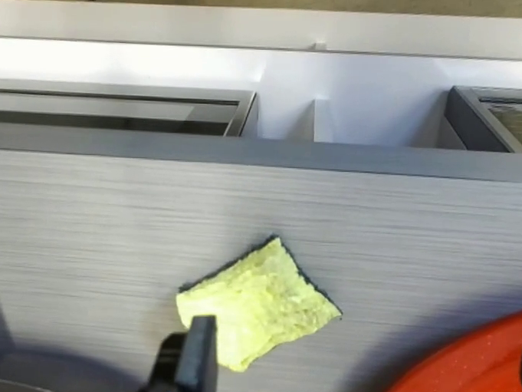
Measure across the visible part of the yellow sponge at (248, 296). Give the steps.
True size ≈ 4.7 cm
Endpoints: (230, 263), (277, 346)
Size in pixels = sqrt((277 - 230)^2 + (346 - 263)^2) = 95 px
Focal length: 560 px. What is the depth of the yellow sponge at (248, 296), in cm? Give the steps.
Depth = focal length * true size / size in pixels = 560 * 4.7 / 95 = 27.7 cm
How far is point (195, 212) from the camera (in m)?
0.27
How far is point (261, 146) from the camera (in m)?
0.27
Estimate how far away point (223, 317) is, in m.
0.28
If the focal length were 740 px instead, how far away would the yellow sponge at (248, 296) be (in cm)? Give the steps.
Depth = focal length * true size / size in pixels = 740 * 4.7 / 95 = 36.6 cm
